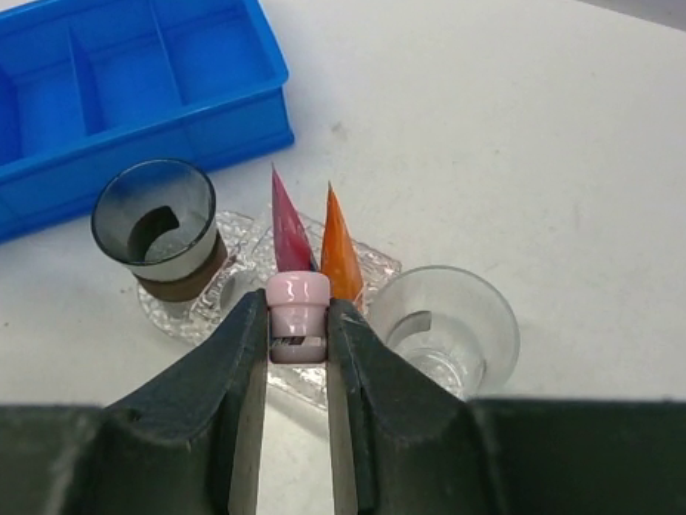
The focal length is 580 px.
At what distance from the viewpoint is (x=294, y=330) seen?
13.3cm

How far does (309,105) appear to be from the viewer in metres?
0.548

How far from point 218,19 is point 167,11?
51 mm

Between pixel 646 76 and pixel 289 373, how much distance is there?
42.1 cm

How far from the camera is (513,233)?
18.62 inches

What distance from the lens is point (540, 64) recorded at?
1.824ft

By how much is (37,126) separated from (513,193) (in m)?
0.451

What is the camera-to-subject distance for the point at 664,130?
51.2 centimetres

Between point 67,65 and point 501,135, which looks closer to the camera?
point 501,135

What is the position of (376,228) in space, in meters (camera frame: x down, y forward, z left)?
(-0.024, 0.482, -0.027)

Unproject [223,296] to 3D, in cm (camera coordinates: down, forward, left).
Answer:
(2.8, 42.2, 8.7)

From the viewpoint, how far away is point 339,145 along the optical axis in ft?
1.718

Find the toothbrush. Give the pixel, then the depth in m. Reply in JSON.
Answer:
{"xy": [297, 298], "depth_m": 0.134}

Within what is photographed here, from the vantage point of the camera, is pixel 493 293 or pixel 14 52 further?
pixel 14 52

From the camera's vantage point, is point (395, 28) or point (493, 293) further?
point (395, 28)

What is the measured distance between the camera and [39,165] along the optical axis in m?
0.434

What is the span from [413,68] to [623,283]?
27.2 centimetres

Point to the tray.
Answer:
[380, 267]

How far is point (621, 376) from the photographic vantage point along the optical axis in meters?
0.416
